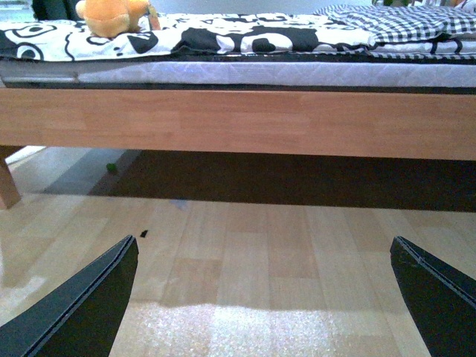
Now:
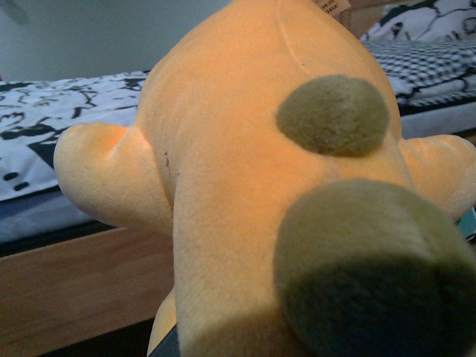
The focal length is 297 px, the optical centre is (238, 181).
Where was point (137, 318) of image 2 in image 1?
on the gripper
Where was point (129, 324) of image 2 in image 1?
on the gripper
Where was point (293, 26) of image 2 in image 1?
out of view
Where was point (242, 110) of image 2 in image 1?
out of view
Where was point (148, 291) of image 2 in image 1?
on the gripper
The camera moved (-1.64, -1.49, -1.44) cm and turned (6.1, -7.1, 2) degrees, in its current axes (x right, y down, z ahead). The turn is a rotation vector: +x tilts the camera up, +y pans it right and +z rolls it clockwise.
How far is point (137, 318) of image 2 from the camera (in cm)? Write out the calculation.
Same point in image 1: it moves with the camera, so can't triangulate
Depth ≈ 7.2 cm
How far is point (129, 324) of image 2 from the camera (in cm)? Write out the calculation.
Same point in image 1: it moves with the camera, so can't triangulate
Depth ≈ 6.8 cm
